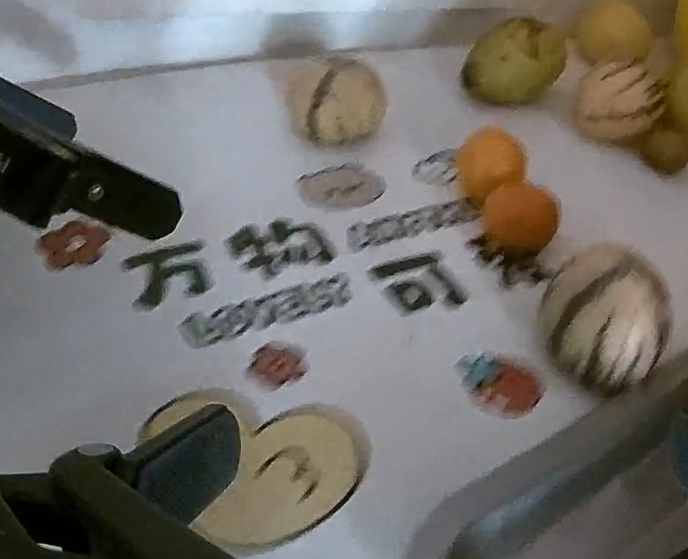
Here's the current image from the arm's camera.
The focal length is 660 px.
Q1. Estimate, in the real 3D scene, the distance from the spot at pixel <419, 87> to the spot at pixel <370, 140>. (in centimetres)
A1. ~7.3 centimetres.

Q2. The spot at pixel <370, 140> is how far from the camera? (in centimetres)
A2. ~34.3 centimetres.

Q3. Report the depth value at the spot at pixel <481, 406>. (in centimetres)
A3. ~22.1 centimetres.

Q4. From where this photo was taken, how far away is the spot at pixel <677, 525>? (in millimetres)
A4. ~186 millimetres.

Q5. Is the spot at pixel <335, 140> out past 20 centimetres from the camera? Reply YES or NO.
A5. YES.

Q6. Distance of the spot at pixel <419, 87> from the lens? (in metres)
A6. ~0.392 metres.

